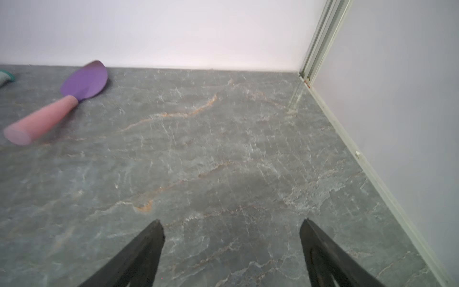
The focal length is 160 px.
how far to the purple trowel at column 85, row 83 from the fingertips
36.5 cm in a straight line.

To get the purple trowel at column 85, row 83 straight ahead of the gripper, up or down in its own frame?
The gripper should go up.

